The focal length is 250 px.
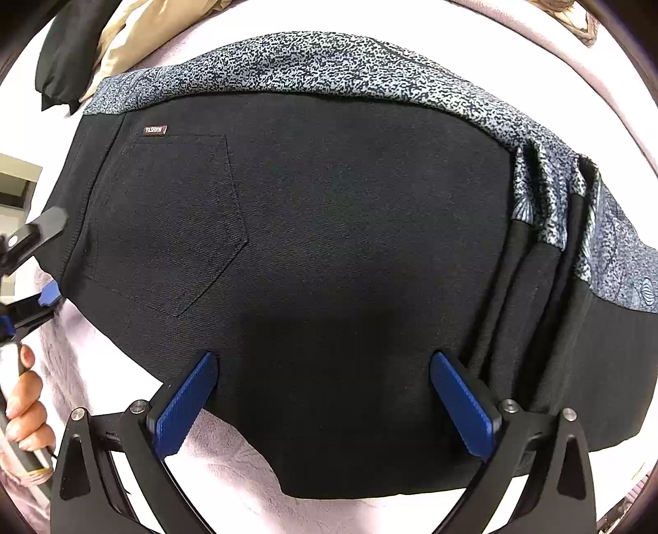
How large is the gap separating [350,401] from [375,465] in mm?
40

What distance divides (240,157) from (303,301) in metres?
0.07

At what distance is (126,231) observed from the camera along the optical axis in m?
0.11

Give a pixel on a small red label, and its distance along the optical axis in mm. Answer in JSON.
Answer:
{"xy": [155, 130], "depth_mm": 108}

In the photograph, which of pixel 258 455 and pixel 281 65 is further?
pixel 258 455

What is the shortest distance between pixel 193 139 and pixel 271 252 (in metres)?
0.08

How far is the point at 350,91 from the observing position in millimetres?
88

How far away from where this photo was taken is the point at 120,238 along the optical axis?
11.1 centimetres

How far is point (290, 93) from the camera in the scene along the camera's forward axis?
0.316 feet

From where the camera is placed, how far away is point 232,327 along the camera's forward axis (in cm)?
10.6

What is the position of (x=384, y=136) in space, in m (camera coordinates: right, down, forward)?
(0.025, -0.058, 0.089)

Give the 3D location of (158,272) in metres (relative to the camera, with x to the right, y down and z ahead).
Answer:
(-0.084, -0.004, 0.110)

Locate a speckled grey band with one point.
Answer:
(329, 69)

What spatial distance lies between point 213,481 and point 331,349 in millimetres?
125

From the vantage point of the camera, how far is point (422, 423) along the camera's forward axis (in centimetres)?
9.5

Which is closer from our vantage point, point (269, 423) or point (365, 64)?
point (365, 64)

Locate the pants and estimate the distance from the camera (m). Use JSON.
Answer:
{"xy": [329, 247], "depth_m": 0.099}

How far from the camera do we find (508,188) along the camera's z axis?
8.0 centimetres

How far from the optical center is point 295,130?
97 mm

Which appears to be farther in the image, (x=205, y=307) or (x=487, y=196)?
(x=205, y=307)

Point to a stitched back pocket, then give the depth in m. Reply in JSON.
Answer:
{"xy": [165, 221], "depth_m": 0.108}
